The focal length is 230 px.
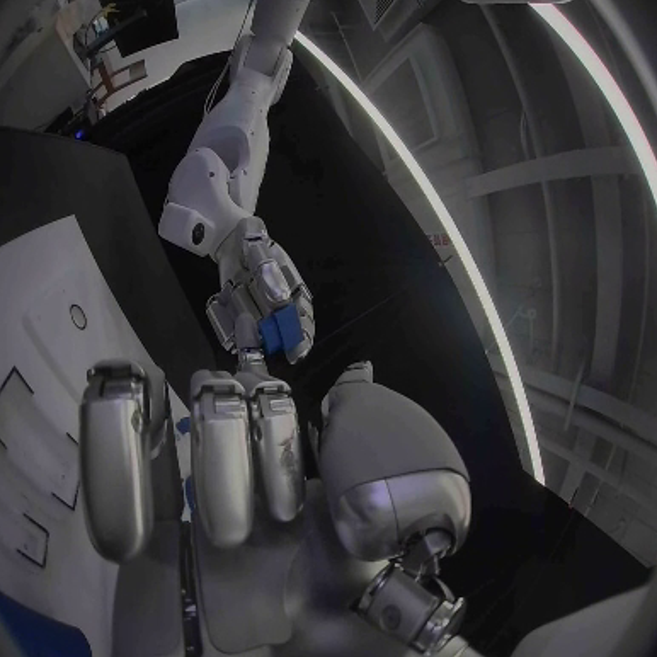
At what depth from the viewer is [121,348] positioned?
0.661ft

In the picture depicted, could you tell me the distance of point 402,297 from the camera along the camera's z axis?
102.0 cm

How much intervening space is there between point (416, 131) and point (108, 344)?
272.7 centimetres

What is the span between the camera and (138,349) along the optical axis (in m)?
0.247

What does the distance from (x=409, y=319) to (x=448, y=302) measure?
24.0cm

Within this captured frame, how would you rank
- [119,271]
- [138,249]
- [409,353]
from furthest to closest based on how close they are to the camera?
1. [409,353]
2. [138,249]
3. [119,271]

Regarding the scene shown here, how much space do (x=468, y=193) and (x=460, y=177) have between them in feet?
0.474

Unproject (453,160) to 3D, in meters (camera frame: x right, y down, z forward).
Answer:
(1.236, -1.318, 1.862)

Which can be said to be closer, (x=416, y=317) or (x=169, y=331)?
(x=169, y=331)

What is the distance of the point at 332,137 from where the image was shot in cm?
113.5

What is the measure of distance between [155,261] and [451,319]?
3.848ft

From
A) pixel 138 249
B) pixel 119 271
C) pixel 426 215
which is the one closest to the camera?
pixel 119 271

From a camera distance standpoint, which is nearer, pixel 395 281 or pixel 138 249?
pixel 138 249

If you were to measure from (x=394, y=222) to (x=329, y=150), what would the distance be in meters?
0.459

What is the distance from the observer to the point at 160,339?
1.139 feet

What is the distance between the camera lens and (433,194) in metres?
1.527

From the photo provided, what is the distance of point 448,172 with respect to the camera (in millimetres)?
1956

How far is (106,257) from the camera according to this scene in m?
0.220

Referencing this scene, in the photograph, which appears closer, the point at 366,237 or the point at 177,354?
the point at 177,354

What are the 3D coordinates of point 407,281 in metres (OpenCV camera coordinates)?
(0.372, -0.178, 1.040)

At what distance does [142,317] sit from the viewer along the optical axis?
0.966 feet

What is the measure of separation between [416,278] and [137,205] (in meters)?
1.089

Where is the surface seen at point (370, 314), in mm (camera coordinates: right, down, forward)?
(180, -51, 981)
